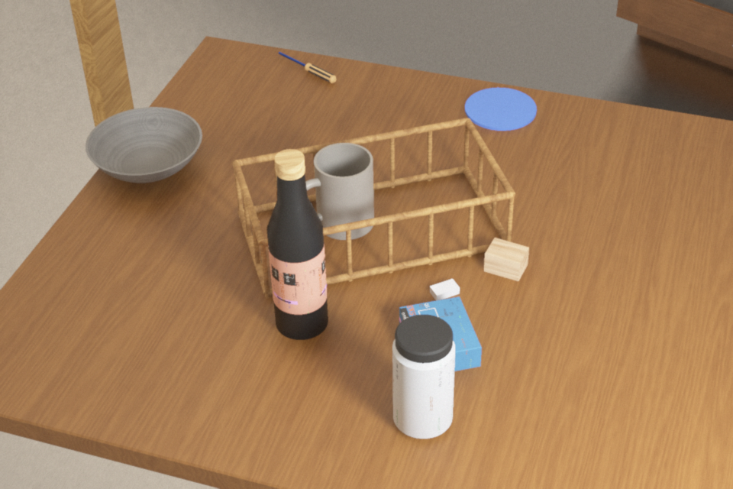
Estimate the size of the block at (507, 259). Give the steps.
Physical size ≈ 5.1 cm
Endpoints: (485, 253), (527, 265)
Size in pixels = √((527 − 485)² + (265 − 253)²) = 44 px
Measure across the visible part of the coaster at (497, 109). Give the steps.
Physical size ≈ 9.8 cm
Endpoints: (465, 109), (536, 109)
Size in pixels = 536 − 465 = 71 px
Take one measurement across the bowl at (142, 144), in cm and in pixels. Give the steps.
Physical size ≈ 15.0 cm
Endpoints: (85, 148), (201, 141)
Size in pixels = √((201 − 85)² + (148 − 141)²) = 116 px
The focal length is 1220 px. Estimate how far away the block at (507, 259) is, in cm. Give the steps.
Distance from the camera = focal length × physical size / size in pixels = 1220 × 5.1 / 44 = 141.4 cm
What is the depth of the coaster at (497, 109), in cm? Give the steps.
Distance from the camera = focal length × physical size / size in pixels = 1220 × 9.8 / 71 = 168.4 cm
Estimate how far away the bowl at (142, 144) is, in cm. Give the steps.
Distance from the camera = focal length × physical size / size in pixels = 1220 × 15.0 / 116 = 157.8 cm
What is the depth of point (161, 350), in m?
1.357
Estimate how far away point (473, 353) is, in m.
1.312
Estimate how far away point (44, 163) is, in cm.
317.8
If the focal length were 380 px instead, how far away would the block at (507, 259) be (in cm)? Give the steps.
Distance from the camera = focal length × physical size / size in pixels = 380 × 5.1 / 44 = 44.0 cm
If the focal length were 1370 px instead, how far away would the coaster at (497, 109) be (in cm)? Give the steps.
Distance from the camera = focal length × physical size / size in pixels = 1370 × 9.8 / 71 = 189.1 cm
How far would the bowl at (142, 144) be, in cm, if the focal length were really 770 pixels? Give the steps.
Distance from the camera = focal length × physical size / size in pixels = 770 × 15.0 / 116 = 99.6 cm
